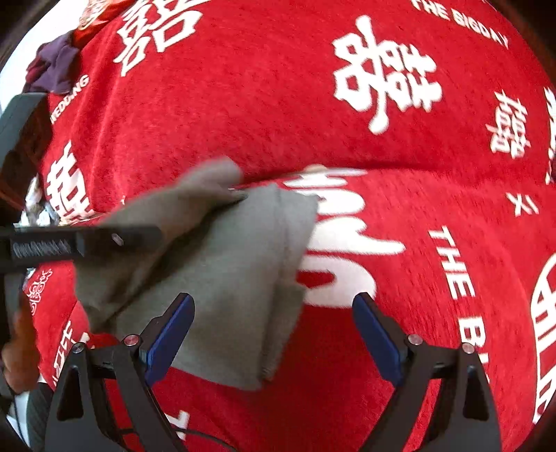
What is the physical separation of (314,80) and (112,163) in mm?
456

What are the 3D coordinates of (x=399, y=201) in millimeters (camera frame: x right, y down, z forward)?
(175, -49, 259)

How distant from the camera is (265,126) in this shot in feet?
0.954

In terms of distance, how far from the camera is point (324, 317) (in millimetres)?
171

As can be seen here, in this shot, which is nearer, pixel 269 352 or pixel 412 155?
pixel 269 352

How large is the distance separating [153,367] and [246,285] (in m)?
0.131

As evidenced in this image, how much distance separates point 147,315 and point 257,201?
0.196 meters

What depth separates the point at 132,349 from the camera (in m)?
0.062

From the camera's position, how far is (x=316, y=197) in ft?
0.949

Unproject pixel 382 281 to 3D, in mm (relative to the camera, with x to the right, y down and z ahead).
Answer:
(102, 42, 180)

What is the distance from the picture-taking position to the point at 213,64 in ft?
0.803

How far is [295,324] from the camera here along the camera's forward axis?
0.172 m

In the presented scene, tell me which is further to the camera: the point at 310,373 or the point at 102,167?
the point at 102,167

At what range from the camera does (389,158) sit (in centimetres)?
30.0

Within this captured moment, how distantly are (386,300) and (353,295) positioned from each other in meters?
0.032

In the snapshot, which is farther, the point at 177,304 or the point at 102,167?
the point at 102,167

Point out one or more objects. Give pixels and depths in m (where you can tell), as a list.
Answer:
- purple cloth [56, 66]
- grey garment [236, 278]
- red blanket [382, 243]: 0.213 m

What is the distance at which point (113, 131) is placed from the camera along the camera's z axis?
12.83 inches
